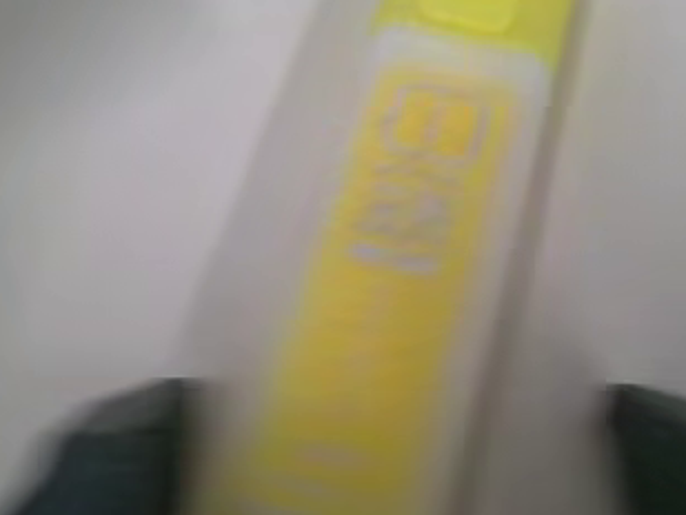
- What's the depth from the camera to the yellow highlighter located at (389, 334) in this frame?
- Approx. 9.0 centimeters.
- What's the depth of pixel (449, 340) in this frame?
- Approx. 9.0 centimeters.
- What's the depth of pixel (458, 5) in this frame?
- Approx. 11.7 centimeters.
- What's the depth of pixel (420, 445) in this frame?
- Approx. 8.6 centimeters.
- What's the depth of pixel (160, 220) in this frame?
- Approx. 11.7 centimeters.
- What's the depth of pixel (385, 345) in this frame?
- Approx. 8.9 centimeters.
